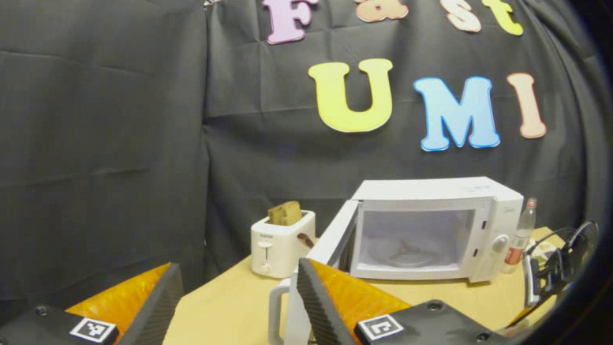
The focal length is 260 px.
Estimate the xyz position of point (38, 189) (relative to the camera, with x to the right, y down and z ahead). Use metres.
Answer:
(-0.691, 0.078, 0.379)

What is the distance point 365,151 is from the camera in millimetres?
988

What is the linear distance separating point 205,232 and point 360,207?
842mm

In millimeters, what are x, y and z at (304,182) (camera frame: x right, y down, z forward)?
(-5, 48, 1035)

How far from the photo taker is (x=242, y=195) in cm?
109.2

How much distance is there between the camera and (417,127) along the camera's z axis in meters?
0.934

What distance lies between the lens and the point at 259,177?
1073 millimetres

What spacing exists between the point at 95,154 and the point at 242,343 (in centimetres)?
71.7

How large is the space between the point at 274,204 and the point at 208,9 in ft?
4.233

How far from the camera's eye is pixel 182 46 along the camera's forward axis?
0.903m

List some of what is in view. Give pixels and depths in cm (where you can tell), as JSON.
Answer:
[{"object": "microwave door", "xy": [288, 325]}, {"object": "white toaster", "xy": [282, 244], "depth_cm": 64.3}]

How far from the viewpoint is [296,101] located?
101.9 centimetres

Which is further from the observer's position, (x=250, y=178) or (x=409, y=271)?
(x=250, y=178)

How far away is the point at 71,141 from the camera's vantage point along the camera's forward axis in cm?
48.0

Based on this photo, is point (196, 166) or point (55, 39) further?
point (196, 166)

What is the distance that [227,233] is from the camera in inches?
45.00

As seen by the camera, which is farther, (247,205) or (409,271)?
(247,205)

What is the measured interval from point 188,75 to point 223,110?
0.806ft
